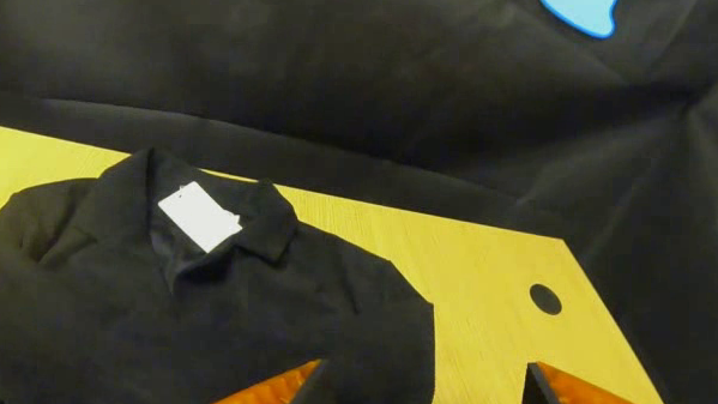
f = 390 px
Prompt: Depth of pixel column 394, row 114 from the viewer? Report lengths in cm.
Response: ~53.4cm.

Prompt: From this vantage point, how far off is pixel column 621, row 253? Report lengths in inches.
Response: ~24.1in.

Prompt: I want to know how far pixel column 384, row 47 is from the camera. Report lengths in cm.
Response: ~45.8cm.

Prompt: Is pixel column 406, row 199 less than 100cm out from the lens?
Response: Yes.

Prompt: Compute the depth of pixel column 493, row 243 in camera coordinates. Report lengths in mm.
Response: ~466mm.

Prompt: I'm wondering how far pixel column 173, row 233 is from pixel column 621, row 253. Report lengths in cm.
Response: ~75.0cm.

